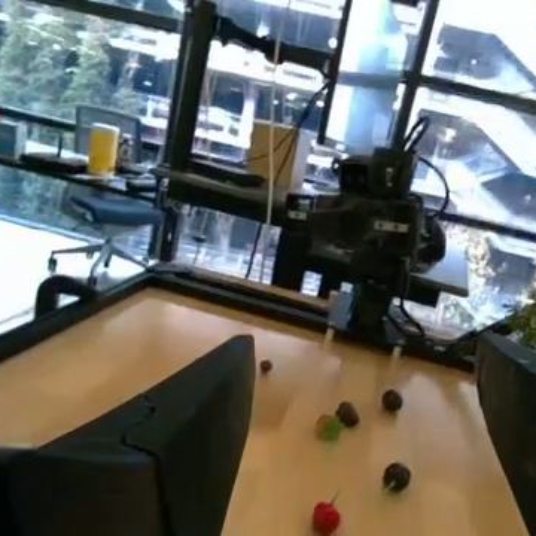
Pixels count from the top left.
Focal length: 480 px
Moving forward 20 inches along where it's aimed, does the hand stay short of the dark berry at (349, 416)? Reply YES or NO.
NO
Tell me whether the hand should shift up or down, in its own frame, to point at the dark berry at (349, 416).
down
